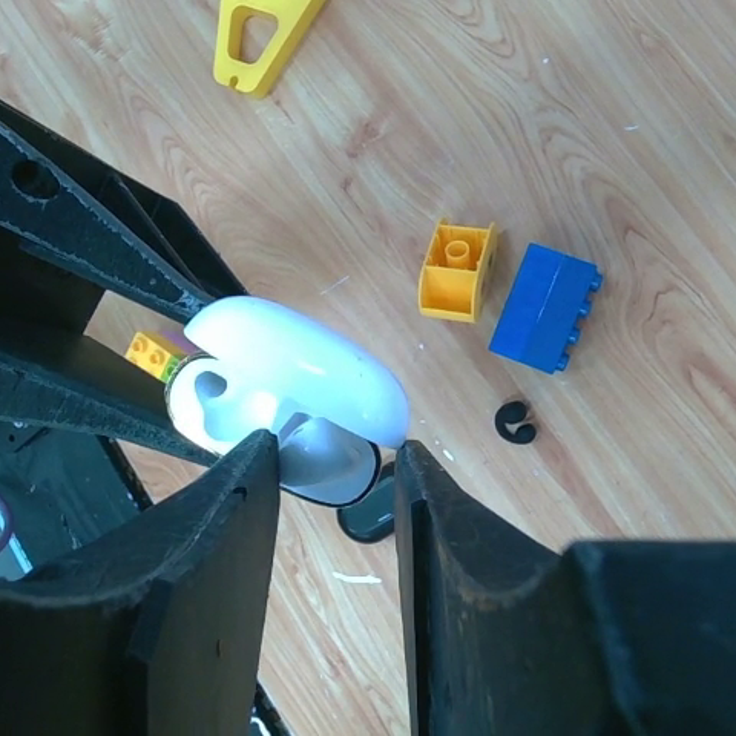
Does reaching the yellow triangle mean moving the hand left or right?
Left

Determine the axial distance between the fingertips and the yellow triangle. Report lengths in cm.
34.0 cm

